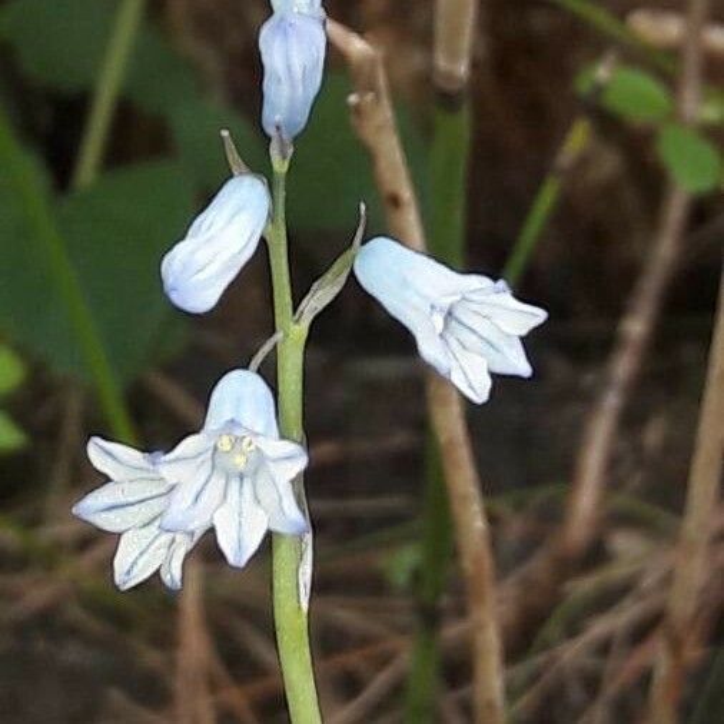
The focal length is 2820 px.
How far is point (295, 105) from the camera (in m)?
0.218
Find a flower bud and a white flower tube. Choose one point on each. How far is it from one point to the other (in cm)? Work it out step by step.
Flower bud: at (216, 245), depth ≈ 21.7 cm
White flower tube: at (236, 471), depth ≈ 22.1 cm
Gap across the image ≈ 1.8 cm
Depth gap = 22.1 - 21.7 = 0.4 cm
Distance = √(gap across the image² + depth gap²) = √(1.8² + 0.4²) = 1.8 cm
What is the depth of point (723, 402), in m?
0.265
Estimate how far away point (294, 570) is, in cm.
21.7
